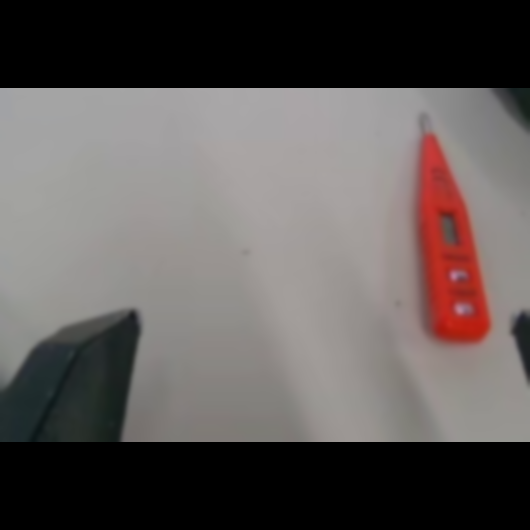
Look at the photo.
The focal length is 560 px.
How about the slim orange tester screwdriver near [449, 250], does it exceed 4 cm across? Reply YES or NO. NO
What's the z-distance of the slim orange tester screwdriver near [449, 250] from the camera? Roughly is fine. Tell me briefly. The camera is separated from the slim orange tester screwdriver near [449, 250] by 18 cm.
